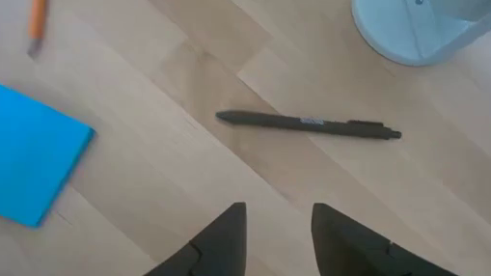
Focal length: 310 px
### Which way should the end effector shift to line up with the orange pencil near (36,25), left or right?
Left.

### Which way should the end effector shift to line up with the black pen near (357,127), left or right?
Right.

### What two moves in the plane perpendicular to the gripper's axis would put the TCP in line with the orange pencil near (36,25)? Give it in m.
Left by 0.178 m, up by 0.074 m.

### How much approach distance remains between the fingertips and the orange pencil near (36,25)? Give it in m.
0.159 m.

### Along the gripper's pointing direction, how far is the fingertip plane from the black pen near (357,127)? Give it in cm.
14.2 cm.

